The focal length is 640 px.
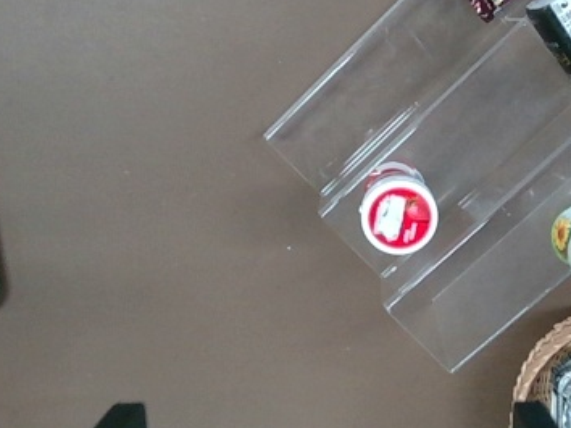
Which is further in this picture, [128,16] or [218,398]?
[218,398]

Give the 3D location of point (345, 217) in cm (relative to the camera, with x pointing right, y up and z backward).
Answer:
(5.4, -0.3, -57.1)

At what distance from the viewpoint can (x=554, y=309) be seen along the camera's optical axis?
622 mm

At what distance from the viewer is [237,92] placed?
23.45 inches

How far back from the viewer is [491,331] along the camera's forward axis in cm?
50.6

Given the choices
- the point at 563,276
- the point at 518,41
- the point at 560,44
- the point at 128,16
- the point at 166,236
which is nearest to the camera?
the point at 560,44

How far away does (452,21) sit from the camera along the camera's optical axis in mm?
553

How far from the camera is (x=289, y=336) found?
0.66 m

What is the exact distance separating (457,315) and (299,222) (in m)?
0.18

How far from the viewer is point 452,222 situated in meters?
0.59

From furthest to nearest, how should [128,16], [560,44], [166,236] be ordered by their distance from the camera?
[166,236], [128,16], [560,44]

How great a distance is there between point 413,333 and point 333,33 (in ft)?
0.94

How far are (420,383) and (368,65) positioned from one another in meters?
0.33

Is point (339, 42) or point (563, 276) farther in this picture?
point (339, 42)

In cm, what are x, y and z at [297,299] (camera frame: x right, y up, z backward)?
(1.3, -8.5, -64.3)

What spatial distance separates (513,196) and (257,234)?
246 mm

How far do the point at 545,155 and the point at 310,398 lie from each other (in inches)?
13.42

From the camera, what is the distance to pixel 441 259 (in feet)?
1.83

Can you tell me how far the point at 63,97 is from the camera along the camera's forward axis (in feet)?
2.03

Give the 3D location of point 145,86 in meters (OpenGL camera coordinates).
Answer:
(-0.126, 0.117, -0.605)

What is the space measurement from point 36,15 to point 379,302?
411 mm

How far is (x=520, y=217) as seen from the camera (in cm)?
52.2

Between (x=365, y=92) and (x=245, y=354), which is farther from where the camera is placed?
(x=245, y=354)
